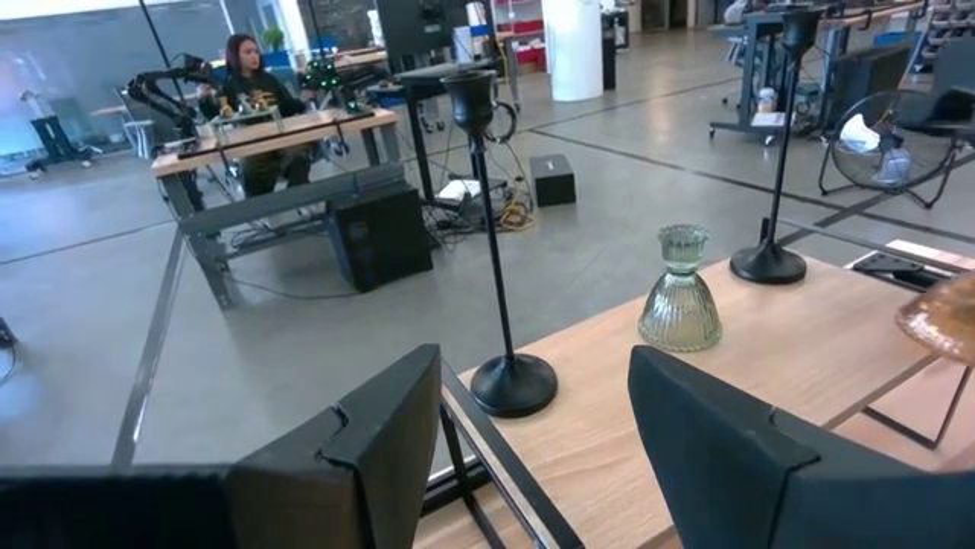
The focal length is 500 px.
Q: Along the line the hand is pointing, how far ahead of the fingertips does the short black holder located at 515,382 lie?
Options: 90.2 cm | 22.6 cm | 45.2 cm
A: 22.6 cm
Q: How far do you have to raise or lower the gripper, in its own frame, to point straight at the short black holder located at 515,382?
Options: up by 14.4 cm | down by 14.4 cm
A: down by 14.4 cm
